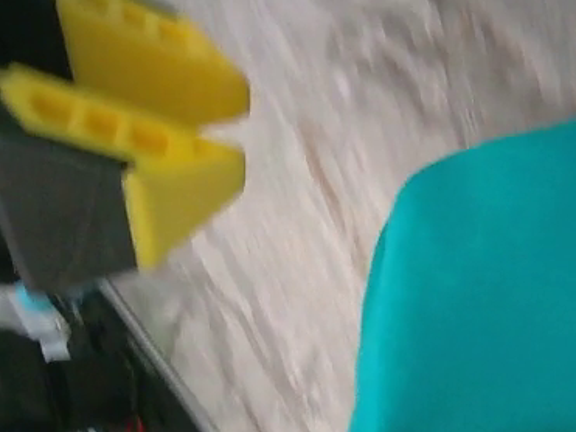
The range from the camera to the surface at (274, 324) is 40.1 cm.
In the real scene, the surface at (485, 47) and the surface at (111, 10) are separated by 19.1 cm, point to point.
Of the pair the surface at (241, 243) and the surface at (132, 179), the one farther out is the surface at (241, 243).
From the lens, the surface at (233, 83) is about 20.4 cm away.
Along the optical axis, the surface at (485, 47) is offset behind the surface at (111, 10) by 10.9 cm.
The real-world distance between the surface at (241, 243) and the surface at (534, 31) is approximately 23.4 cm.
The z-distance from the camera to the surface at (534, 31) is 29.0 cm.
